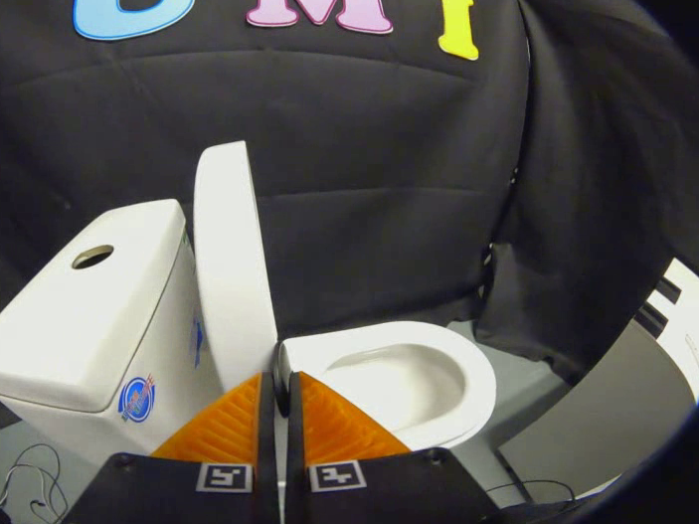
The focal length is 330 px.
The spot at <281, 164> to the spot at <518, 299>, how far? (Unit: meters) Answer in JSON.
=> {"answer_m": 1.077}
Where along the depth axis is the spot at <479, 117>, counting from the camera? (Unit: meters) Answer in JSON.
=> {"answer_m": 0.855}
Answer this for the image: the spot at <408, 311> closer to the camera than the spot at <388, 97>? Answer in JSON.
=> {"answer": false}
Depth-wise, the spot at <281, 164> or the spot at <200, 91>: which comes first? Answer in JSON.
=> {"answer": "spot at <200, 91>"}
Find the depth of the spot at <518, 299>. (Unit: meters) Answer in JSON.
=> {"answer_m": 1.203}
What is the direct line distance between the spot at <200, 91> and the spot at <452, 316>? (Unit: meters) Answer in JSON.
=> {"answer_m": 1.256}
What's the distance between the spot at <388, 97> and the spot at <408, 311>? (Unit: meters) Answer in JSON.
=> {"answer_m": 0.793}
